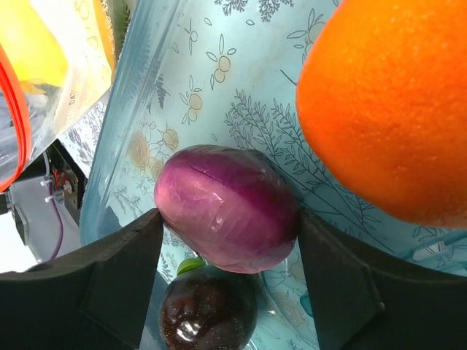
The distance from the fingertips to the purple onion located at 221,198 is 1.2 inches.
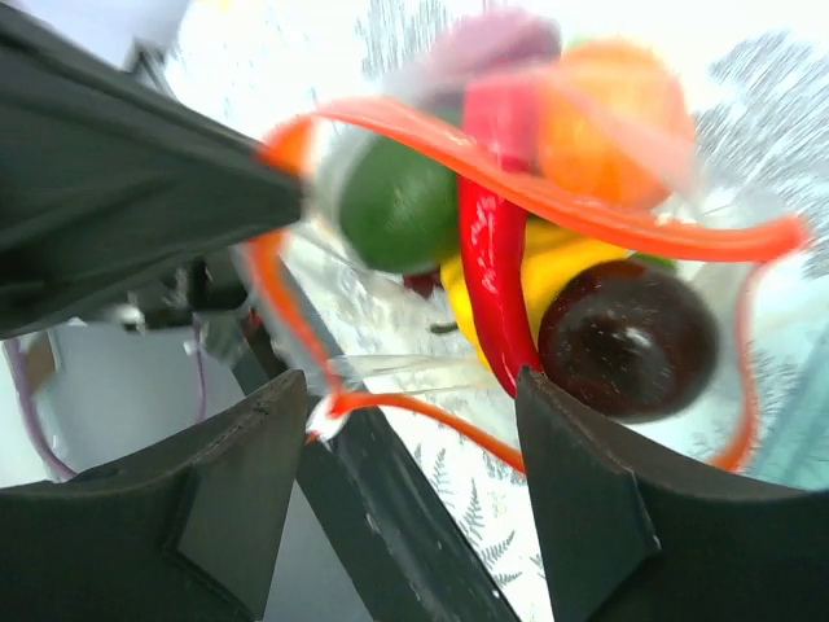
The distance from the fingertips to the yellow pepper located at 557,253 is 3.8 inches.
